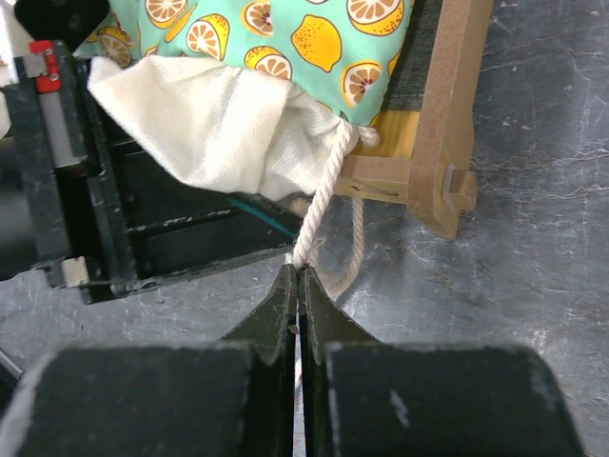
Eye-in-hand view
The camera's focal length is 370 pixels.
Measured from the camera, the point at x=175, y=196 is 6.4 inches away.
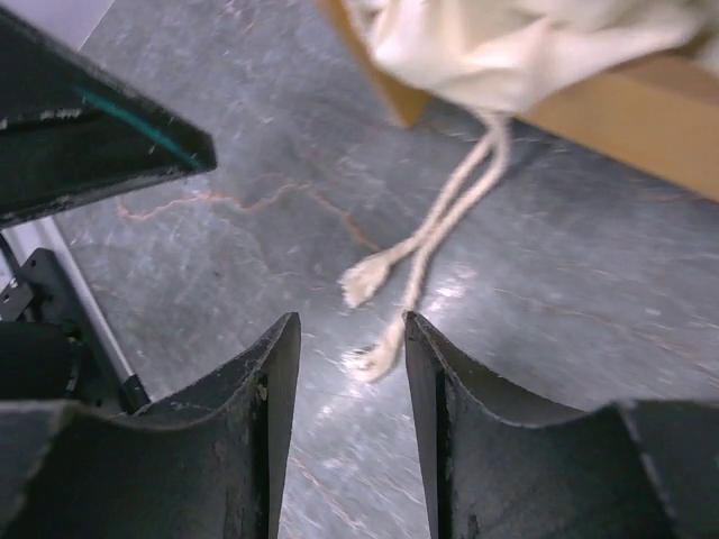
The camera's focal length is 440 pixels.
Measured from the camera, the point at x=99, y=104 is 4.9 inches away.
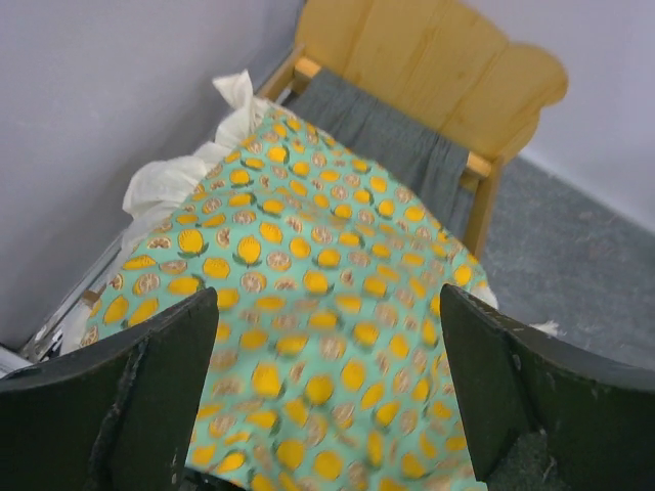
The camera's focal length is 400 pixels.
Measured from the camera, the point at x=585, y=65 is 26.2 inches away.
